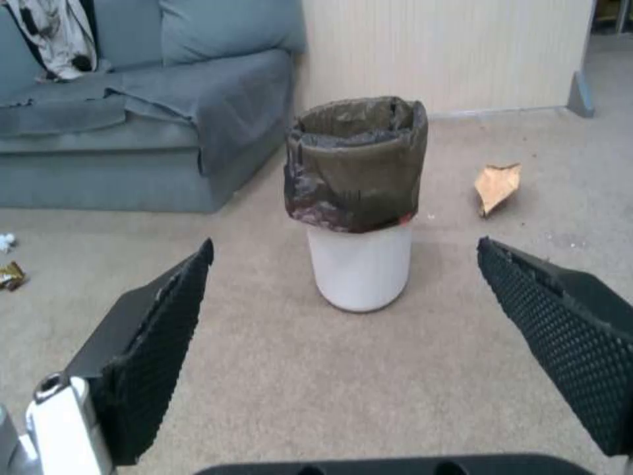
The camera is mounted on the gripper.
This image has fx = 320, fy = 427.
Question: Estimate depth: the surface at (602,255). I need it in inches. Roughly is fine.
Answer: Estimated at 25 in.

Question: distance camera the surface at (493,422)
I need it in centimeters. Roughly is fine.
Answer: Roughly 41 cm.

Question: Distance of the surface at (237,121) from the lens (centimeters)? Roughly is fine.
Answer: The camera is 104 cm from the surface at (237,121).

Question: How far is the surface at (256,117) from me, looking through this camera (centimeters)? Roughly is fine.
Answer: It's 116 cm away.

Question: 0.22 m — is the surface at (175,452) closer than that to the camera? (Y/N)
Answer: N.

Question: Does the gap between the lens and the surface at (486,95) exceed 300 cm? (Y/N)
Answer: N.

